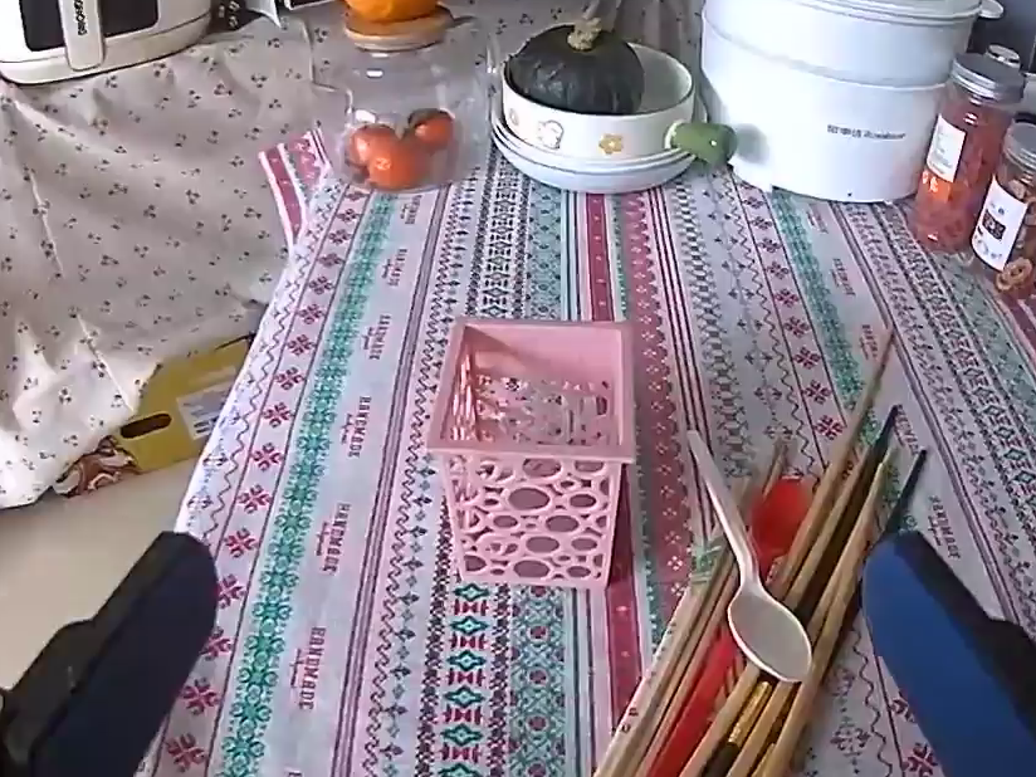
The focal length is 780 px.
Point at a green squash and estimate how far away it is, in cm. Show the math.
Location: (581, 66)
Endpoints: (507, 62), (641, 69)
Size in the image = sqrt((641 - 507)^2 + (69 - 62)^2) = 134 px
Real size ≈ 10.2 cm
Depth = focal length * real size / size in the image = 780 * 10.2 / 134 = 59.4 cm
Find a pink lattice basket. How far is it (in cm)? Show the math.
Location: (532, 418)
Endpoints: (525, 584), (535, 322)
Size in the image = sqrt((535 - 525)^2 + (584 - 322)^2) = 262 px
Real size ≈ 11.7 cm
Depth = focal length * real size / size in the image = 780 * 11.7 / 262 = 34.8 cm
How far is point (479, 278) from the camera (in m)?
0.513
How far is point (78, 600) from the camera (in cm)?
63.9
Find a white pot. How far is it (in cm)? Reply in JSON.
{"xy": [832, 49], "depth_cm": 48.9}
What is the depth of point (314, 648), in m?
0.311
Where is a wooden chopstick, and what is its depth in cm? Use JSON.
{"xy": [839, 594], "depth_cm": 32.0}
